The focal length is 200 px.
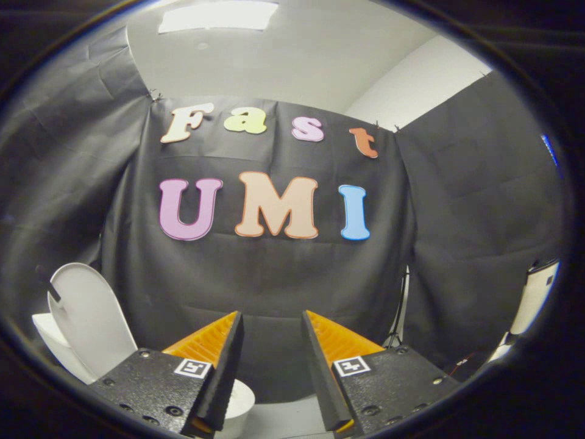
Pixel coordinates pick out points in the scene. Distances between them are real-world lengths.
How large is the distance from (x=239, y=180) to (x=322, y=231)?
0.430 metres

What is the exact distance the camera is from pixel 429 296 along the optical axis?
82.4 cm

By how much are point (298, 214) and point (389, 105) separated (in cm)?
168.2

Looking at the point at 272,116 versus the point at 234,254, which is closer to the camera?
the point at 234,254

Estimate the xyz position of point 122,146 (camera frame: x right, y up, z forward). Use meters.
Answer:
(-0.876, 0.450, 0.652)

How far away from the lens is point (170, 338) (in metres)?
0.498

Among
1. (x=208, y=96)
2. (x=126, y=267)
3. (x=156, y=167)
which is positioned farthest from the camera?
(x=208, y=96)

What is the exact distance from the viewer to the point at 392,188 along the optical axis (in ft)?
3.347

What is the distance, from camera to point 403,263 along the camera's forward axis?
958mm

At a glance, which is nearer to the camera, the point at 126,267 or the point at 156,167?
the point at 126,267

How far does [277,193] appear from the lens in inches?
32.80

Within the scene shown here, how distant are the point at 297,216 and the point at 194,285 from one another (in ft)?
1.664

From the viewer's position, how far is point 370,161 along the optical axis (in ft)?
3.607

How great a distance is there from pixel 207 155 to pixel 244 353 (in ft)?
3.256

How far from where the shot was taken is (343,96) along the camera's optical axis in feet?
6.976

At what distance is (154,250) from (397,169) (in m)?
1.390

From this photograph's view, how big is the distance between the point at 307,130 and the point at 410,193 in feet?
2.571

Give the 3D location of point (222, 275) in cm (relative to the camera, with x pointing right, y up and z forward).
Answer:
(-25.0, -23.3, 64.7)

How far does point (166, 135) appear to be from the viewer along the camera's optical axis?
0.823 meters

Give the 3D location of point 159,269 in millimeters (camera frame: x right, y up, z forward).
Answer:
(-495, -214, 590)

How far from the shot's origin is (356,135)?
112.7 centimetres

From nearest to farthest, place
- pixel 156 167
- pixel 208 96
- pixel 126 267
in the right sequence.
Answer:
pixel 126 267
pixel 156 167
pixel 208 96
